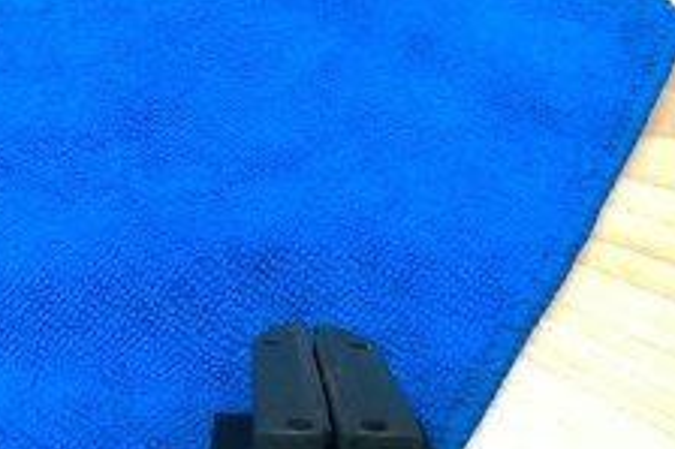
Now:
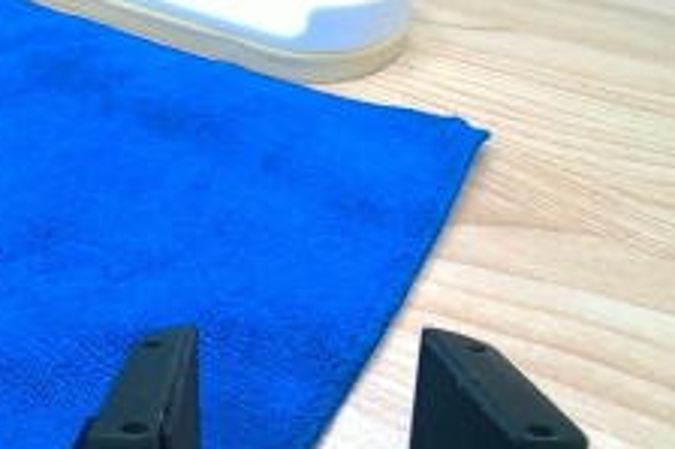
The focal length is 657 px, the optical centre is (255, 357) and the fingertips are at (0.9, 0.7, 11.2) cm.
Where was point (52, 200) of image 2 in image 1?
[149, 76]
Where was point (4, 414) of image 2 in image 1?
[101, 343]
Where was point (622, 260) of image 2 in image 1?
out of view
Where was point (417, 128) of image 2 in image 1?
[601, 8]
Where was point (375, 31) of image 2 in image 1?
out of view
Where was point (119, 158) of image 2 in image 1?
[227, 28]
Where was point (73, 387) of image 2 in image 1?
[185, 312]
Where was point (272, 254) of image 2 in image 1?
[424, 161]
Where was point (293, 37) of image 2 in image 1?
out of view
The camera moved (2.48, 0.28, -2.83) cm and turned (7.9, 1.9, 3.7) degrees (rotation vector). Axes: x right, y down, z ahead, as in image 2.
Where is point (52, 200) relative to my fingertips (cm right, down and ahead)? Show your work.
Match in image 1: (149, 76)
Lens distortion: small
With the camera's turn undone = (149, 76) rotated by (-7.9, -1.9, -3.7) degrees = (118, 184)
Shift in x = 118 − 52 = 66 px
Pixels from centre = 118 − 255 = -137 px
Depth = (focal length × move right − pixels from centre × move ahead) / shift = (657 × 2.48 − (-137) × (-2.83)) / 66 = (1629.36 − 387.71) / 66 = 1241.65 / 66 = 18.8 cm
Right of the camera = (x − centre x) × depth / focal length = (52 − 255) × 18.8 / 657 = -5.8 cm
Down from the camera = (y − centre y) × depth / focal length = (200 − 357) × 18.8 / 657 = -4.5 cm
From the fingertips = (right, down, depth) − fingertips = (-5.8, -4.5, 18.8) − (0.9, 0.7, 11.2) = (-6.7, -5.2, 7.6) cm
Would closing now pinch that exact spot? no
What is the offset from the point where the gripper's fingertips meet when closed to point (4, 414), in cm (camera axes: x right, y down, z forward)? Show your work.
Match in image 1: (101, 343)
Lens distortion: small
With the camera's turn undone = (101, 343) rotated by (-7.9, -1.9, -3.7) degrees = (79, 445)
Shift in x = 79 − 4 = 75 px
Pixels from centre = 79 − 255 = -176 px
Depth = (focal length × move right − pixels from centre × move ahead) / shift = (657 × 2.48 − (-176) × (-2.83)) / 75 = (1629.36 − 498.08) / 75 = 1131.28 / 75 = 15.1 cm
Right of the camera = (x − centre x) × depth / focal length = (4 − 255) × 15.1 / 657 = -5.8 cm
Down from the camera = (y − centre y) × depth / focal length = (414 − 357) × 15.1 / 657 = 1.3 cm
From the fingertips = (right, down, depth) − fingertips = (-5.8, 1.3, 15.1) − (0.9, 0.7, 11.2) = (-6.7, 0.6, 3.9) cm
Would closing now pinch that exact spot? no
